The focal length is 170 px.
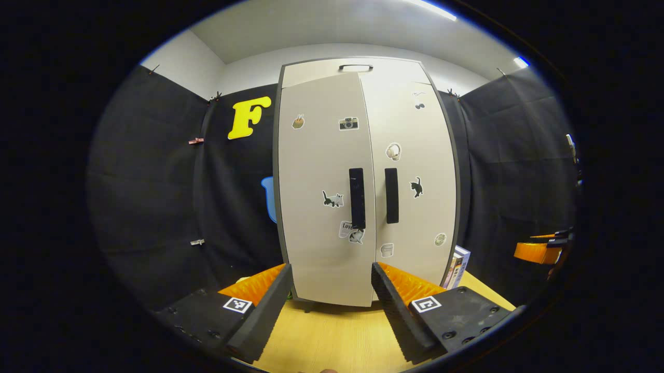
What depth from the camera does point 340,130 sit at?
346 millimetres

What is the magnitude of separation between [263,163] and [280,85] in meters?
0.508

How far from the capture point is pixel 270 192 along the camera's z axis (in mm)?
815

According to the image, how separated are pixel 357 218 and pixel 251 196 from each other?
70.3cm

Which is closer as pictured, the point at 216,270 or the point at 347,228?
the point at 347,228

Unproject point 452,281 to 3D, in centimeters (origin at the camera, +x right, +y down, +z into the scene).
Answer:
(35.4, 31.1, 31.1)

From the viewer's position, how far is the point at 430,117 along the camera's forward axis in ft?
1.068

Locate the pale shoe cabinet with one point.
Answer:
(362, 79)

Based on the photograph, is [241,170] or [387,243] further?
[241,170]

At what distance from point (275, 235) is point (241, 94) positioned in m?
1.084

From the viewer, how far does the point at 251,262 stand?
838 millimetres

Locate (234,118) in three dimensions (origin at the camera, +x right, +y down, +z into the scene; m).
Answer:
(-0.618, -0.505, 0.846)

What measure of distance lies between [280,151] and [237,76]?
49.19 inches

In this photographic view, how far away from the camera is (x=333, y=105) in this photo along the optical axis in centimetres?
34.9

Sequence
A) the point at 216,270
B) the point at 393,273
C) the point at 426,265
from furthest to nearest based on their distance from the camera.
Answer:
the point at 216,270, the point at 426,265, the point at 393,273

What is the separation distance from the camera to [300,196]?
376 millimetres

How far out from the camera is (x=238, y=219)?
828mm

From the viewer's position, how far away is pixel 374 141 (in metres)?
0.346
